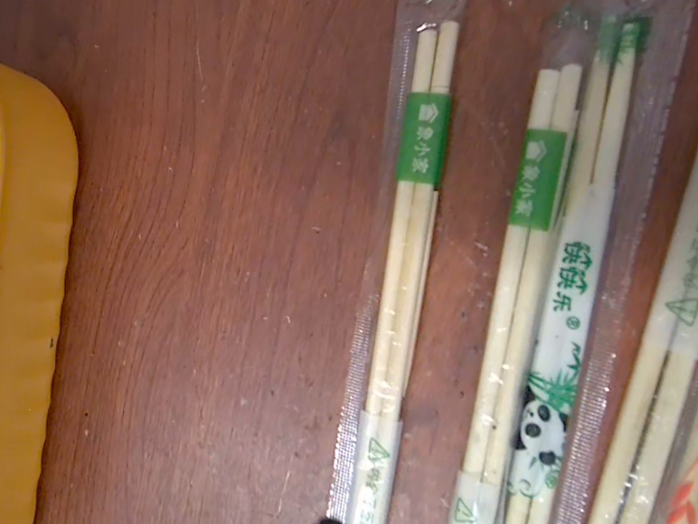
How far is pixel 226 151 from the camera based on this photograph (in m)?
0.23

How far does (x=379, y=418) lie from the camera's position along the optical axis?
0.703 ft

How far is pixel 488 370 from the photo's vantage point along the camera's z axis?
206 millimetres

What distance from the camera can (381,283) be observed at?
215 millimetres

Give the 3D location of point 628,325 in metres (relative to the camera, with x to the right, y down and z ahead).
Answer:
(0.071, 0.015, 0.200)

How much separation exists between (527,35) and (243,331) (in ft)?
0.42

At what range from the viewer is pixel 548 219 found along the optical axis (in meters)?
0.20

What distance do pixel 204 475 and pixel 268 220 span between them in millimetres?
96

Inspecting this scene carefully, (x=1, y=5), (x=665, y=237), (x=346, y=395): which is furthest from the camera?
(x=1, y=5)

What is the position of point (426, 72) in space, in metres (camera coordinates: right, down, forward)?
(0.022, -0.056, 0.207)

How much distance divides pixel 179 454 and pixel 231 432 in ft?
0.08

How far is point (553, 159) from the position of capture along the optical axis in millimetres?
200

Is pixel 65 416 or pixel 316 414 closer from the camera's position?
pixel 316 414

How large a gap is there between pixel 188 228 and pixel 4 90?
0.09m

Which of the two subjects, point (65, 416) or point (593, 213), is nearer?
point (593, 213)

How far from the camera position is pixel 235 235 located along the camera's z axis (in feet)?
0.75

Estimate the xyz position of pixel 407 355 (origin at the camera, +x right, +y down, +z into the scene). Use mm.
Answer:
(15, 27, 212)

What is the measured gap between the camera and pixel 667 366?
0.20m

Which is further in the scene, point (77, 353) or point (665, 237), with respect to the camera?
point (77, 353)

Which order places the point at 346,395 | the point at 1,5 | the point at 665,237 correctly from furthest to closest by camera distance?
the point at 1,5, the point at 346,395, the point at 665,237

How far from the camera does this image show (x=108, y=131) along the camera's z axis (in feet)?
0.78

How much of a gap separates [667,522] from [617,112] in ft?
0.34

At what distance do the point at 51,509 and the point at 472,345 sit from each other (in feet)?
0.63
